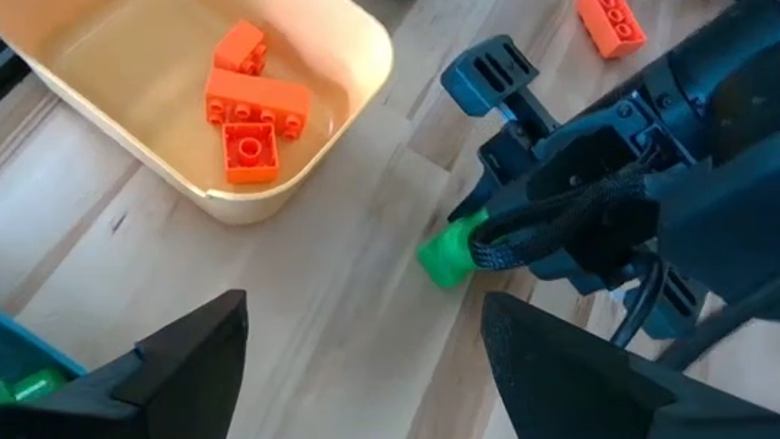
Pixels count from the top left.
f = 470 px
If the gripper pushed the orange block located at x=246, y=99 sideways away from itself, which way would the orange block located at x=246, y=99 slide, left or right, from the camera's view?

left

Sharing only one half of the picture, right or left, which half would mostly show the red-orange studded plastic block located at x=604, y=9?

right

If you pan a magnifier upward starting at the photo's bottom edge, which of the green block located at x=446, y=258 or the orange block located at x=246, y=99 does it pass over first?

the green block

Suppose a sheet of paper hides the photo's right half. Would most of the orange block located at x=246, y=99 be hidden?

no

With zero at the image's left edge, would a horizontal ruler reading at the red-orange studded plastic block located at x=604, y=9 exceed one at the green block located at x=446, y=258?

yes

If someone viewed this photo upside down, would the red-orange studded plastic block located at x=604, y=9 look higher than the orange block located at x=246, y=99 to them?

no

